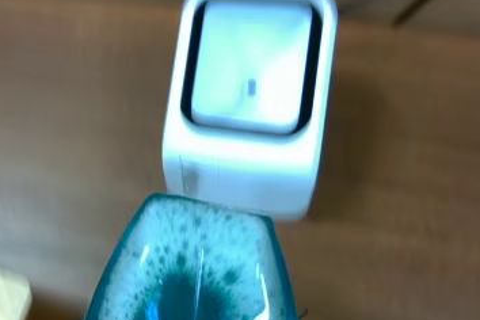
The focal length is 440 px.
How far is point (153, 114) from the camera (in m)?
0.333
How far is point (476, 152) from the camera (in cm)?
29.0
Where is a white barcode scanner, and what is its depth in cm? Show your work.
Pixel: (252, 64)
Opposite edges: (172, 81), (325, 103)
Size in pixels = sqrt((325 - 172)**2 + (103 - 81)**2) = 155 px
Physical size ~ 8.7 cm
Distance from the camera = focal length * physical size / size in pixels = 440 * 8.7 / 155 = 24.7 cm
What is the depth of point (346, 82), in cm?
32.4
